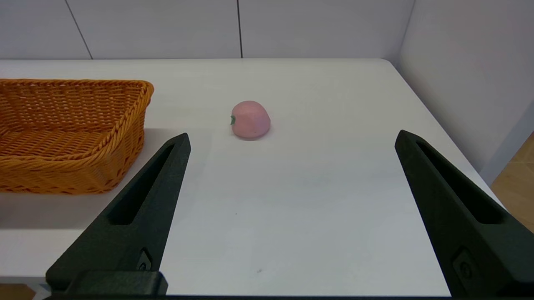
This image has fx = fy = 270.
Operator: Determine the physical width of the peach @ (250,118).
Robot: Around 6.3 centimeters
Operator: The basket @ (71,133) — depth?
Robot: Around 45.0 centimeters
